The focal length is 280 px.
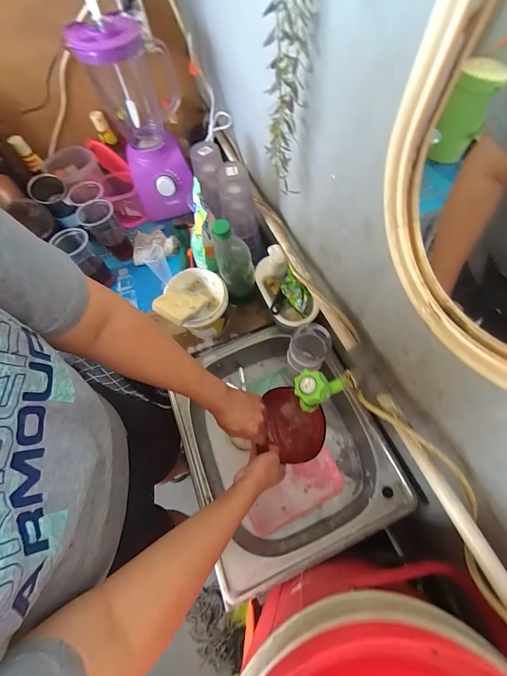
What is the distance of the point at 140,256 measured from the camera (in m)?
0.812

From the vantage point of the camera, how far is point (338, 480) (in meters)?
0.658

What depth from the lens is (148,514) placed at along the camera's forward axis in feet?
2.536

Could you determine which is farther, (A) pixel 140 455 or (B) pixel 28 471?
(A) pixel 140 455

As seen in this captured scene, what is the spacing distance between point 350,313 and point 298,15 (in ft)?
1.326

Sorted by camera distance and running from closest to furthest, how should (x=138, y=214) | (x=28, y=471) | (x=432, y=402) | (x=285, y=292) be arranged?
(x=28, y=471) → (x=432, y=402) → (x=285, y=292) → (x=138, y=214)

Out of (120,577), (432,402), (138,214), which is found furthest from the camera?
(138,214)

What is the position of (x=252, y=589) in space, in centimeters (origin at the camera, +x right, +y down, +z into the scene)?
(0.3, 44.2, 49.8)

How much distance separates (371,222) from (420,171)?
131 millimetres

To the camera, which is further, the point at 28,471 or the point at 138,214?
the point at 138,214

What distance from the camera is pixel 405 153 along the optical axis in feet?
0.753

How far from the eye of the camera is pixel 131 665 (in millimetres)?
279

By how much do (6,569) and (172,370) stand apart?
0.900 feet

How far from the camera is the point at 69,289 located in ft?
1.037

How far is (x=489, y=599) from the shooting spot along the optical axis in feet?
0.970

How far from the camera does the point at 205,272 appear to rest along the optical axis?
62.8cm

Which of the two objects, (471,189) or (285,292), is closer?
(471,189)

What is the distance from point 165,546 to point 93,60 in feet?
2.871

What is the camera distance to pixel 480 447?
1.072ft

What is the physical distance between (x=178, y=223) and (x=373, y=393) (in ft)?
2.489

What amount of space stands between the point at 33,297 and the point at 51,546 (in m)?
0.219

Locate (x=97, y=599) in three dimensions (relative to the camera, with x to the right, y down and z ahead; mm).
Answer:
(-164, 280, 316)

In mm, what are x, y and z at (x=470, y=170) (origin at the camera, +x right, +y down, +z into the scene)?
(403, -308, 481)
